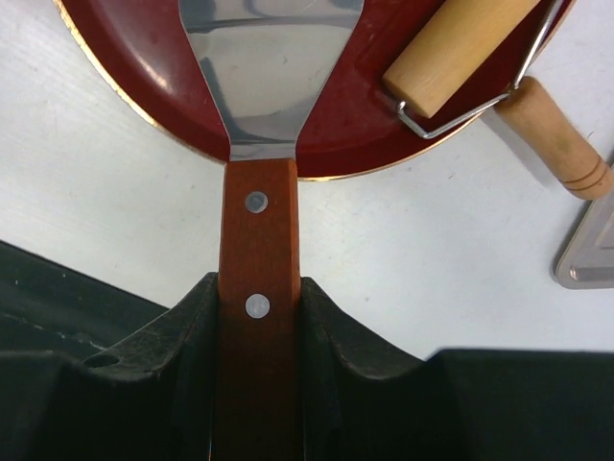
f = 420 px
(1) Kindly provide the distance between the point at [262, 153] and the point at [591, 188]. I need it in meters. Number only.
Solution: 0.288
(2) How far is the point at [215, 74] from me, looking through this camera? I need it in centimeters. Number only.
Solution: 12.3
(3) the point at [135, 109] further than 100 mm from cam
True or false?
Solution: true
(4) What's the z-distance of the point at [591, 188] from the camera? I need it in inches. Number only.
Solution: 12.7
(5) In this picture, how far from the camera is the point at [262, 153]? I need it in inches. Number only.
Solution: 5.4
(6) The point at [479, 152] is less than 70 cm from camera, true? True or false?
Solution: true
